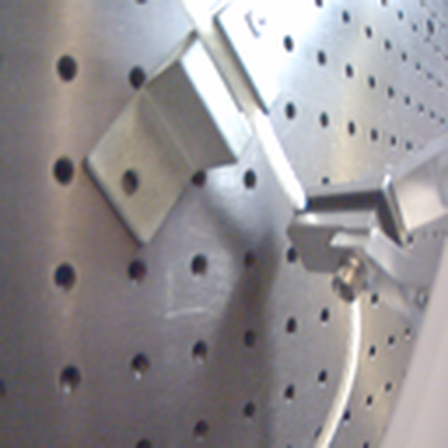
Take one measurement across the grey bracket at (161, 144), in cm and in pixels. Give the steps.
Physical size ~ 4.6 cm
Edges: (107, 195), (225, 86)
Size in pixels = sqrt((225 - 107)**2 + (195 - 86)**2) = 161 px
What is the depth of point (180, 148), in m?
0.128
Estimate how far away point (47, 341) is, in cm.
10.5
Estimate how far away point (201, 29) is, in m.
0.112
